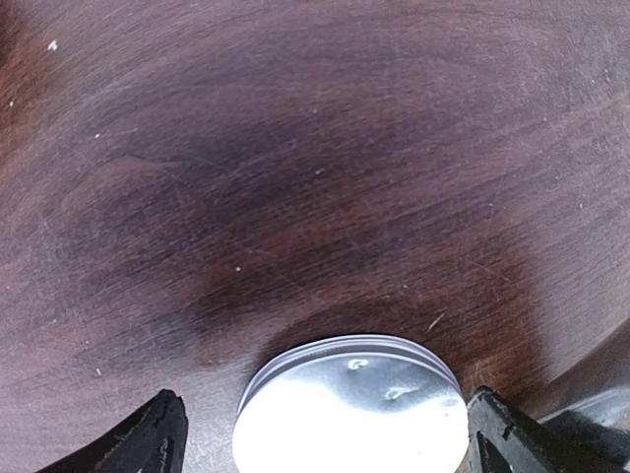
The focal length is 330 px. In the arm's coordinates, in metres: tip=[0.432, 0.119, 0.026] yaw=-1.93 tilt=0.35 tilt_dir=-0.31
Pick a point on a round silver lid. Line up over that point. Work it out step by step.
Round silver lid: at (352, 403)
Going straight down, the gripper lands at: (325, 413)
Error right in the picture ≈ 0.009 m
Error up in the picture ≈ 0.004 m
Picture right, in the arm's axes = (cos(yaw), sin(yaw)) = (cos(-1.93), sin(-1.93)) = (-0.352, -0.936)
Picture up, in the arm's axes = (-sin(yaw), cos(yaw)) = (0.936, -0.352)
Move = error right × picture right + error up × picture up = 0.009 × (-0.352, -0.936) + 0.004 × (0.936, -0.352) = (0.001, -0.010) m
Goal = tip + move = (0.432, 0.119) + (0.001, -0.010) = (0.433, 0.109) m
Distance to move = √(0.001² + (-0.010)²) = 0.010 m
Lined up already (within 0.02 m)? 0.010 < 0.02, so yes
